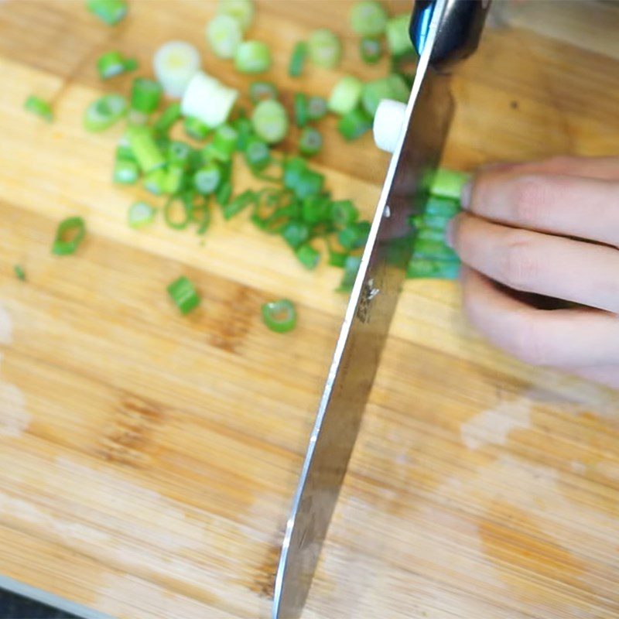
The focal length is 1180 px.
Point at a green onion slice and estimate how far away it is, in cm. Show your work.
Pixel: (270, 121)
Endpoints: (265, 100), (275, 142)
Apparent size = √((275 − 265)² + (142 − 100)²) = 43 px
Actual size ≈ 1.2 cm
Depth = focal length × actual size / apparent size = 1180 × 1.2 / 43 = 32.9 cm
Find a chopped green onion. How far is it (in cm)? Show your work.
Pixel: (208, 100)
Endpoints: (186, 88), (230, 111)
Apparent size = √((230 − 186)² + (111 − 88)²) = 50 px
Actual size ≈ 1.4 cm
Depth = focal length × actual size / apparent size = 1180 × 1.4 / 50 = 33.0 cm
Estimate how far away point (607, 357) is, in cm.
29.0
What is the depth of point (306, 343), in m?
0.320
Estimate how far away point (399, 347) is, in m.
0.318
